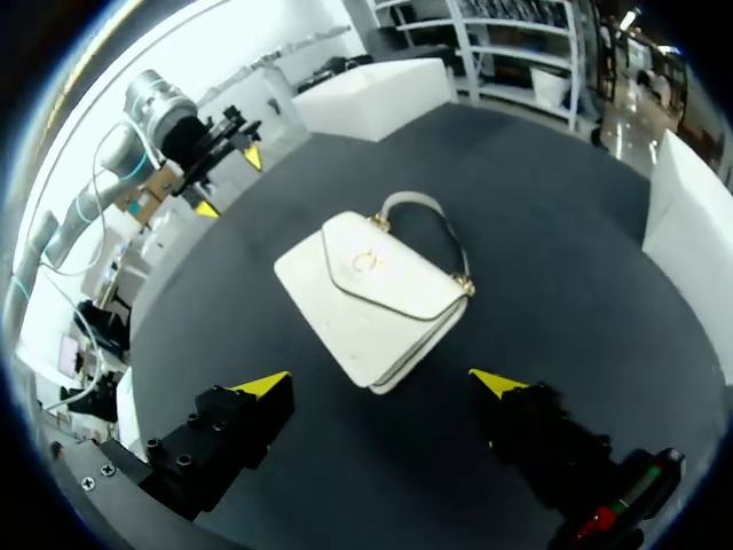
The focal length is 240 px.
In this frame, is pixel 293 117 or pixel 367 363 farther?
pixel 293 117

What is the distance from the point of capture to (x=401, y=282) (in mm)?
228

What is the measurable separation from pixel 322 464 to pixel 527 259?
13.36 inches

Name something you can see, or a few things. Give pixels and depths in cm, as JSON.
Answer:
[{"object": "metal clasp", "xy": [364, 259], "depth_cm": 25.2}, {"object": "handbag", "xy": [372, 298], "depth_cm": 22.4}]

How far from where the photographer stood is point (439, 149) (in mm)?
414

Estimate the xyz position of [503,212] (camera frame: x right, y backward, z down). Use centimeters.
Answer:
(17.6, -30.1, -10.1)

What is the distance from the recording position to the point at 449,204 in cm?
33.5

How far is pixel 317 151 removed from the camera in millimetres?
565

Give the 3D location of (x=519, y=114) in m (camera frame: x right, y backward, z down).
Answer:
(1.376, -1.639, -1.667)

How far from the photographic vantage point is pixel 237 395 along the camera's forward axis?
0.226ft

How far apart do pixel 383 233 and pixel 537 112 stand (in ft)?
8.650

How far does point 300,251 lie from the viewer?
292 millimetres

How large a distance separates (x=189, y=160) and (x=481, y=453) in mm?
502

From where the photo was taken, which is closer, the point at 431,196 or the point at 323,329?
the point at 323,329

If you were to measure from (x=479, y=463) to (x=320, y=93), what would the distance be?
2.613 feet

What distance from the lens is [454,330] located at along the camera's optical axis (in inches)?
9.73

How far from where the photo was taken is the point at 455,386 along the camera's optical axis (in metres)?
0.218
